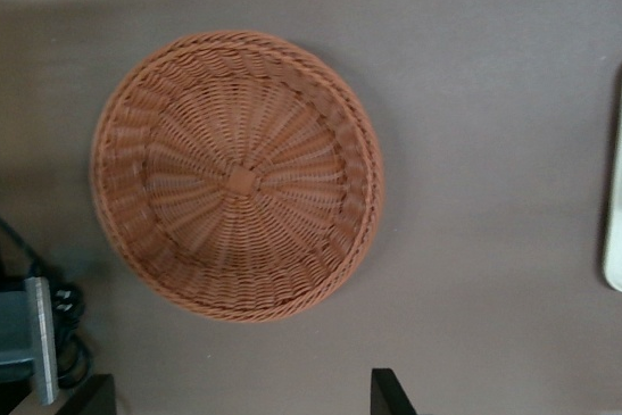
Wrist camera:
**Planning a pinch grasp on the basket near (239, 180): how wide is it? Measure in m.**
approximately 0.289 m

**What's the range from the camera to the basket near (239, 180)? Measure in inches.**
approximately 18.9 in

